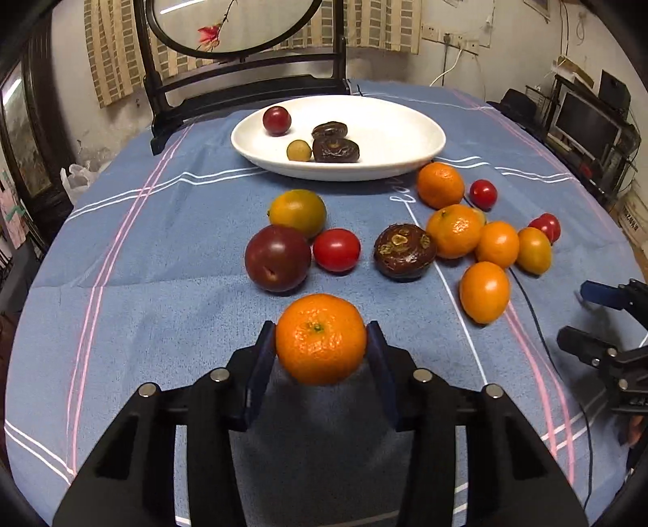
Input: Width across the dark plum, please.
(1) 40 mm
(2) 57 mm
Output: (1) 40 mm
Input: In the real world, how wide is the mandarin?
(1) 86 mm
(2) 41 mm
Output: (2) 41 mm
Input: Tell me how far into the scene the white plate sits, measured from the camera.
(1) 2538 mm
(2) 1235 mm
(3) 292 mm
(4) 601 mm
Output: (3) 292 mm
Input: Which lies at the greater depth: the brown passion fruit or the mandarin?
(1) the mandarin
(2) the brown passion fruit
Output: (2) the brown passion fruit
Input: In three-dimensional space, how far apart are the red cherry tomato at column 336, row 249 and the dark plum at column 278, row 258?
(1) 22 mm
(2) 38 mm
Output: (2) 38 mm
